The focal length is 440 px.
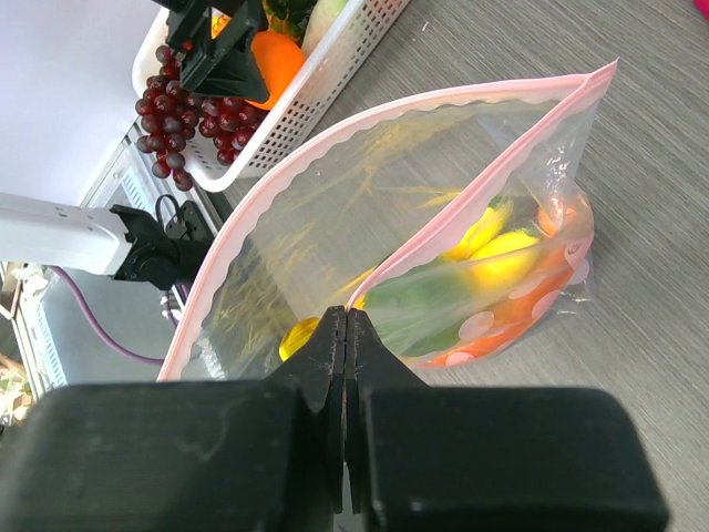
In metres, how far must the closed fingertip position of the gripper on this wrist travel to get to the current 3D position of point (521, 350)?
0.30

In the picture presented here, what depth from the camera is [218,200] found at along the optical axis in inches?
24.49

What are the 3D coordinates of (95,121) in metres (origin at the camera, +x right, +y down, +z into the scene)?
(-0.420, -0.232, 0.692)

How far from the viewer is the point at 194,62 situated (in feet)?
1.17

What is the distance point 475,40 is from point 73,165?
0.67 meters

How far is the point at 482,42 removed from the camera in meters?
0.44

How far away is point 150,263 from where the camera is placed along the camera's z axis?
502mm

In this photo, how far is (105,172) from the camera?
29.81 inches

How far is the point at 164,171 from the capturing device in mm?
487

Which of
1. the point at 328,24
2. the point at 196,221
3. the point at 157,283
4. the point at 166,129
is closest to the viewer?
the point at 328,24

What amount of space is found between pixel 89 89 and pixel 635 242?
29.14 inches

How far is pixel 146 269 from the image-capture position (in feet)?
1.66

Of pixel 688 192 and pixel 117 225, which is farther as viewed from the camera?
pixel 117 225

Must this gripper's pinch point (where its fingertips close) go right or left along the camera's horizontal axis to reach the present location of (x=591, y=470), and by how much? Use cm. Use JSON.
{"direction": "right", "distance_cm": 2.0}

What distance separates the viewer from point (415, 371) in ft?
1.47

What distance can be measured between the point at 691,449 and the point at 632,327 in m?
0.10

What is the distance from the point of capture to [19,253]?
0.40m

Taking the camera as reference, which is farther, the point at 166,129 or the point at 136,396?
the point at 166,129

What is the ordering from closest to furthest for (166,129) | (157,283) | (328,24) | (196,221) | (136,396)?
(136,396), (328,24), (166,129), (157,283), (196,221)

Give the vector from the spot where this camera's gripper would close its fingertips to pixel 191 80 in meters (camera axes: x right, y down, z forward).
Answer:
(-0.135, -0.173, 0.210)

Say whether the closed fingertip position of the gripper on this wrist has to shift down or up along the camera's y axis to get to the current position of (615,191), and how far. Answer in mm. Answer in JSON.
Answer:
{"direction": "up", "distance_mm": 82}

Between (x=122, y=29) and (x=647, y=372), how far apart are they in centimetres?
75.3

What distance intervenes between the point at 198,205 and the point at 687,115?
22.73 inches

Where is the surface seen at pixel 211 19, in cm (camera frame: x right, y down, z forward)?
(-11.7, -19.8, 34.6)

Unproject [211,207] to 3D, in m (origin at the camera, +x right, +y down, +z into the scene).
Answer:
(-0.211, -0.084, 0.628)

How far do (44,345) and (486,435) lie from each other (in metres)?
1.02

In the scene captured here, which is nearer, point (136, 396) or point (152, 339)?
point (136, 396)
